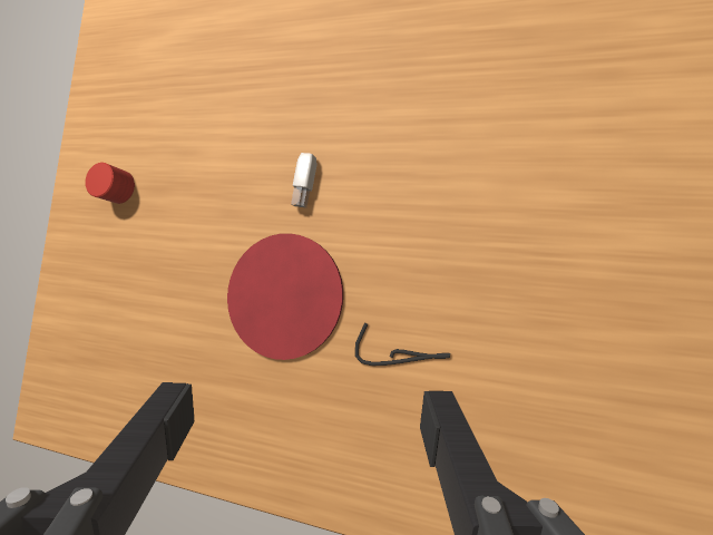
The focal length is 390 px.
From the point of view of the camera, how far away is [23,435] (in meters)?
0.394

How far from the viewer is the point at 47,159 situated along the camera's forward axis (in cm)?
161.7

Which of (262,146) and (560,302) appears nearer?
(560,302)

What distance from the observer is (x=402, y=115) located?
31.7 centimetres

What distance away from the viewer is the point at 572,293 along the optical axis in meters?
0.271

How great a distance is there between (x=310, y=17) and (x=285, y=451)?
14.64 inches

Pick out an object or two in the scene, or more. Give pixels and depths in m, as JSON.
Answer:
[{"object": "coaster", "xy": [285, 297], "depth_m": 0.326}, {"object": "plug", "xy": [303, 180], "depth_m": 0.322}, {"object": "cylinder", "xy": [109, 183], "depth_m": 0.361}]

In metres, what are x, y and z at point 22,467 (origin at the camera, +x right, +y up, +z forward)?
(-1.261, -0.756, 1.491)

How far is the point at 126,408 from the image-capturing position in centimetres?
36.3

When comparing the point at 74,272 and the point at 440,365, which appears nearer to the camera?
the point at 440,365

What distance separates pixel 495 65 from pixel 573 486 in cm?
30.3

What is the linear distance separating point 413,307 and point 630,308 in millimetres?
143

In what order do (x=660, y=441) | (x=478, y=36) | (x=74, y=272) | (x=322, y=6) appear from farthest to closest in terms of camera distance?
(x=74, y=272), (x=322, y=6), (x=478, y=36), (x=660, y=441)

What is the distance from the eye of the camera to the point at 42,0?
5.647 feet

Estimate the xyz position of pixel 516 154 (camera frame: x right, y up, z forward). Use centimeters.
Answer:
(11.8, 8.3, 29.0)

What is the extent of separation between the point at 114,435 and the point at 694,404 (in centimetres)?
45.5

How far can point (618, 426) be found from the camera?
25.6 centimetres

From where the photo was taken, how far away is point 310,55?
1.137 ft
